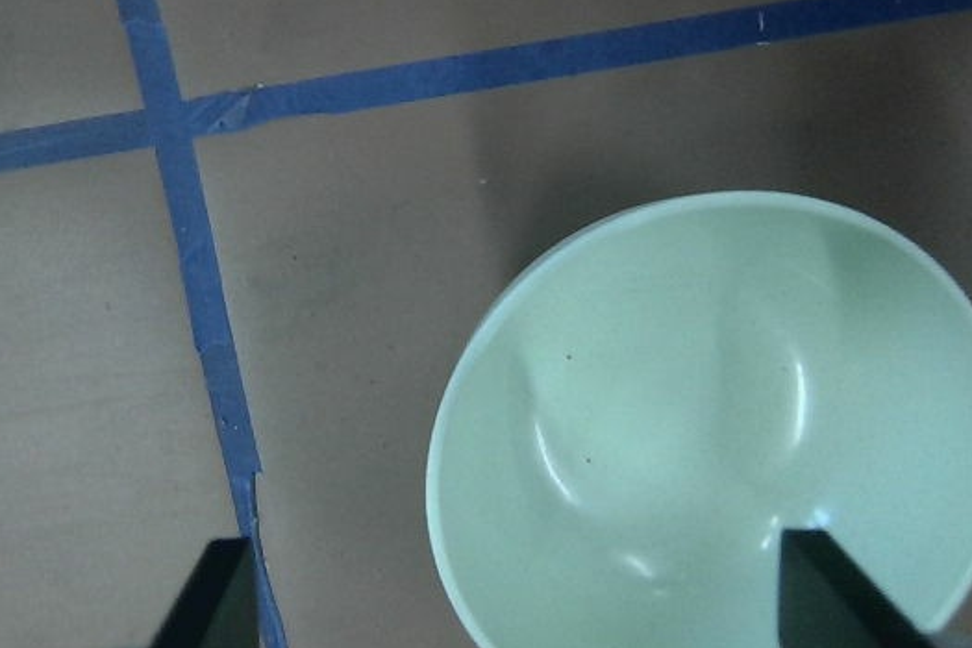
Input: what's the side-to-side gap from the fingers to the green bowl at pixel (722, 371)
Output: right: 2.6in
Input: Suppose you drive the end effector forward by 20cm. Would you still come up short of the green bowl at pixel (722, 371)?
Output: no
